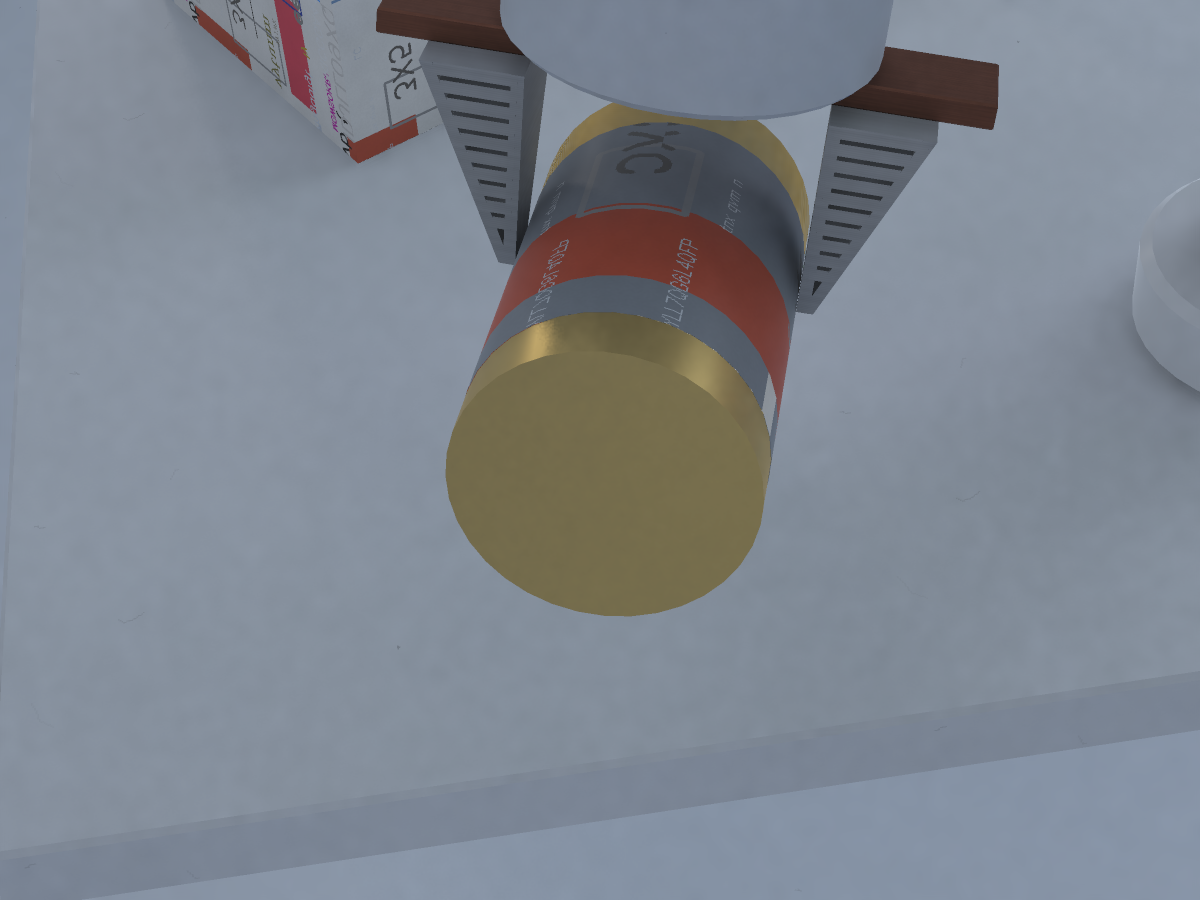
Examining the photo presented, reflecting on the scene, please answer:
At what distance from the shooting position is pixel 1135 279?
0.848 meters

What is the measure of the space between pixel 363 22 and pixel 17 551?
254mm

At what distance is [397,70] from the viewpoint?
0.935 meters

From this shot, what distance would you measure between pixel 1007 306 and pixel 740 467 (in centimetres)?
42.7

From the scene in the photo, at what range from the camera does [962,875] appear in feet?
5.562

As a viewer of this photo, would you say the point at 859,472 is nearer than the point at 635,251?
No

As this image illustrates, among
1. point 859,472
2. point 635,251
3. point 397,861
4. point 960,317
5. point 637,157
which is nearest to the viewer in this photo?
point 635,251

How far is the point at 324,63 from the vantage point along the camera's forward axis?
0.930m

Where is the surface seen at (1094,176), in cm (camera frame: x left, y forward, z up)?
(-19.5, 91.6, 10.8)

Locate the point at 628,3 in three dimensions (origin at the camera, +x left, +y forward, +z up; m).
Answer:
(-0.006, 0.456, 0.088)

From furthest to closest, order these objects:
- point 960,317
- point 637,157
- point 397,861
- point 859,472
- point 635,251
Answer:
point 397,861
point 960,317
point 859,472
point 637,157
point 635,251

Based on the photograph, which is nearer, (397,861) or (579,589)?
(579,589)

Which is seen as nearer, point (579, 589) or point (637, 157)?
point (579, 589)

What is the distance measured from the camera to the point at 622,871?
67.55 inches

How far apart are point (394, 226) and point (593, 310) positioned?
0.468m

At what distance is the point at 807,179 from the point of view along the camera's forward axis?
92.6 centimetres

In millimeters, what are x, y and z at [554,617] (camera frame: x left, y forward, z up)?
(15, 768, -55)

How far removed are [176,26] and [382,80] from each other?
14.6 cm

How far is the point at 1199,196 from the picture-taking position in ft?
2.785

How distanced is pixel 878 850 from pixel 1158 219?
95.3cm

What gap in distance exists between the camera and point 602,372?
45.2cm

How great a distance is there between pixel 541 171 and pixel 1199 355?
278 mm

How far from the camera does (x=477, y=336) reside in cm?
87.1
